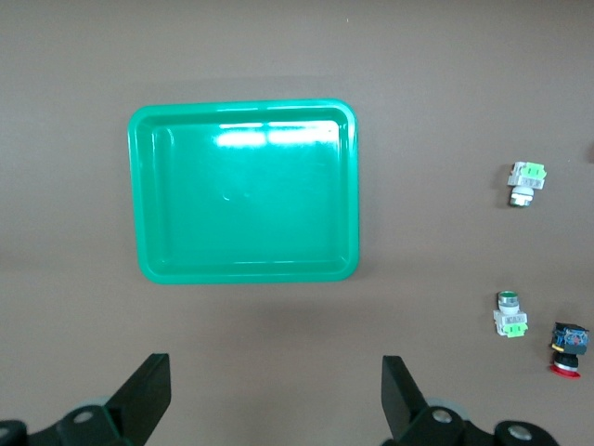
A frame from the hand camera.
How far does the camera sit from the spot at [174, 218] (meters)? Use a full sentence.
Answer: The image puts the spot at [174, 218] at a depth of 0.56 m.
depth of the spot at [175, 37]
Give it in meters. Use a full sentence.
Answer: The distance between the lens and the spot at [175, 37] is 0.53 m.
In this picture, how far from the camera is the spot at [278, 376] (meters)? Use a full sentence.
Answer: The camera is separated from the spot at [278, 376] by 0.59 m.
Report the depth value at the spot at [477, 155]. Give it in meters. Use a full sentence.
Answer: Judging by eye, the spot at [477, 155] is 0.54 m from the camera.
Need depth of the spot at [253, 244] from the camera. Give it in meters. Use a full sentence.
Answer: From the viewpoint of this photo, the spot at [253, 244] is 0.56 m away.
